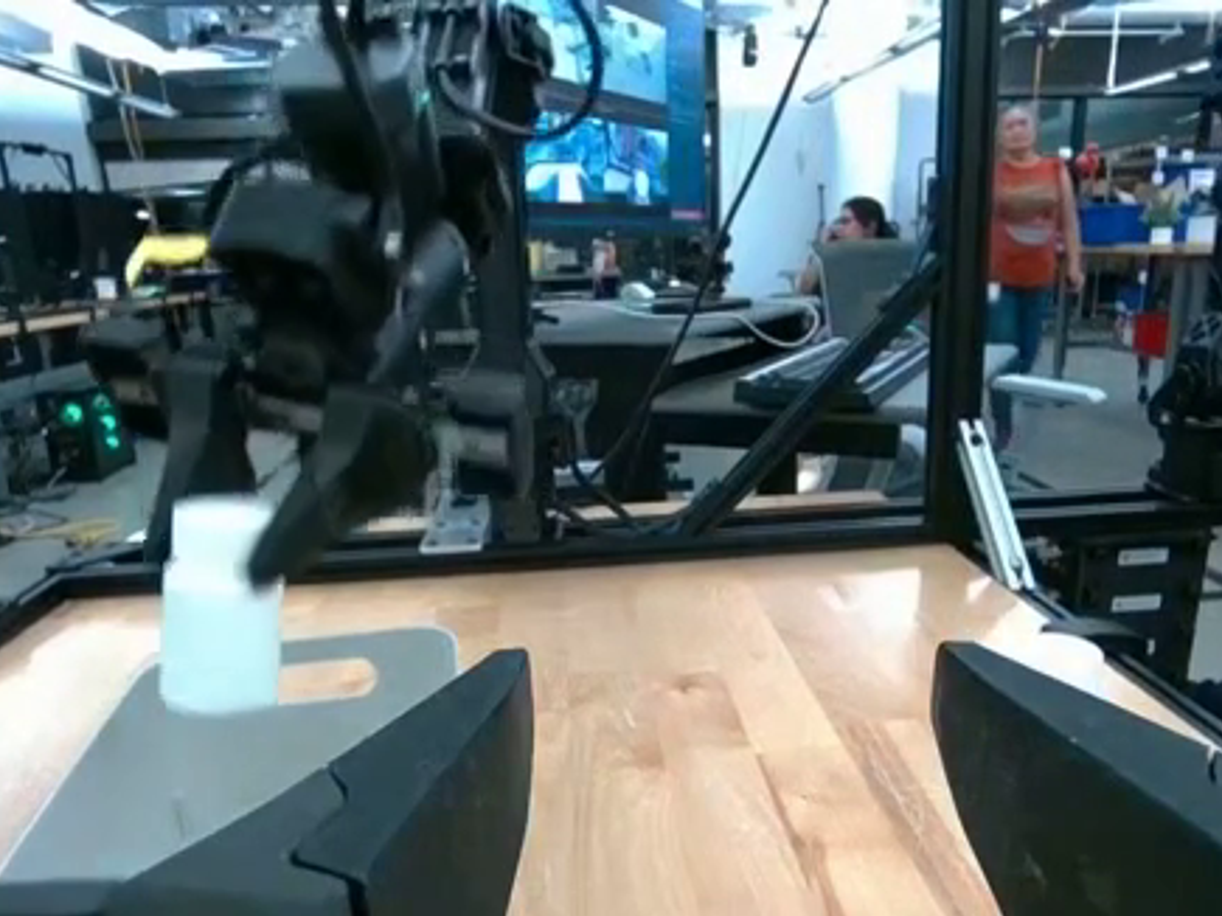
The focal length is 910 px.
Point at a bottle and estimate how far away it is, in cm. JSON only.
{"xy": [220, 602], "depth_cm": 30.4}
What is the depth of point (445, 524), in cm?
77.3
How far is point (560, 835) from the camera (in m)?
0.404
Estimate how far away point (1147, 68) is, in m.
4.539
